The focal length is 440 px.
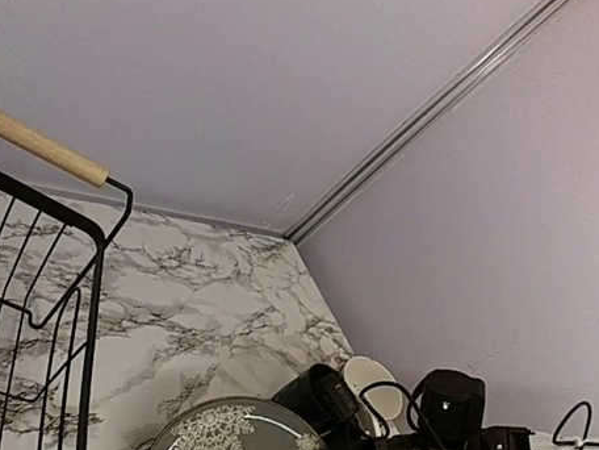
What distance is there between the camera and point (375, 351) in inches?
34.17

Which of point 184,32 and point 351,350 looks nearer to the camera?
point 184,32

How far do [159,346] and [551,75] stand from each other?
819 mm

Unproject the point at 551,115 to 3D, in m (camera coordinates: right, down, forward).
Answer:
(0.468, -0.214, 0.725)

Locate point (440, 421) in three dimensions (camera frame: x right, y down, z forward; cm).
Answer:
(14.8, 20.3, 41.4)

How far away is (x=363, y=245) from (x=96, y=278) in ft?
2.189

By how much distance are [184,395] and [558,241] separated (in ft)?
2.139

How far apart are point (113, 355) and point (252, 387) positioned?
20.9 centimetres

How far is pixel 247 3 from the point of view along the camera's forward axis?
502 millimetres

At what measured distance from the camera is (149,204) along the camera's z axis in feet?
2.311

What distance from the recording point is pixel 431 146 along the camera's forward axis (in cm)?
86.5

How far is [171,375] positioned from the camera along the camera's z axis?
0.498 meters

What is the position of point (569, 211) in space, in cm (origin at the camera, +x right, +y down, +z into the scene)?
(47.6, -3.3, 68.5)

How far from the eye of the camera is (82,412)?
0.800 ft

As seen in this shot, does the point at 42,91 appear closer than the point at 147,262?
Yes

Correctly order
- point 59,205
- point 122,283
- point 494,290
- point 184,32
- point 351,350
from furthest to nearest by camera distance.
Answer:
point 351,350
point 494,290
point 122,283
point 184,32
point 59,205

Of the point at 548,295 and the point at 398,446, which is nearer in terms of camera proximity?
the point at 398,446

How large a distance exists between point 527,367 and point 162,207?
697 mm

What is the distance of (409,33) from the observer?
0.672 metres

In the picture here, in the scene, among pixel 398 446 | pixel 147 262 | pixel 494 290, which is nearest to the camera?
pixel 398 446

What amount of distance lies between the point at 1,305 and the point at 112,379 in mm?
146

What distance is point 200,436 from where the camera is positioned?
396mm

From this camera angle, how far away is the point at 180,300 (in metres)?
0.602
